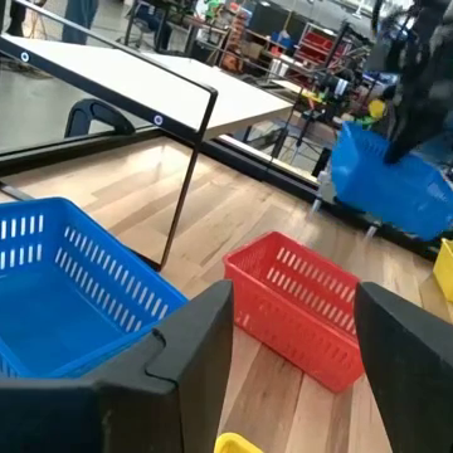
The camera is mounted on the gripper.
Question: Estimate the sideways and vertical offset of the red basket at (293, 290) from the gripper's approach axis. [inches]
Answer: right: 0.8in; down: 6.0in

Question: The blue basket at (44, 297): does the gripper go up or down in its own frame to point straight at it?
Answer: down

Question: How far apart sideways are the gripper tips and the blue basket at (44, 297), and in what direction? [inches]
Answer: left: 7.0in

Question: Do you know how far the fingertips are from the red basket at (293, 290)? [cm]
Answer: roughly 33.0cm

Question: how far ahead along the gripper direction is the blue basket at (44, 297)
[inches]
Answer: roughly 6.8in

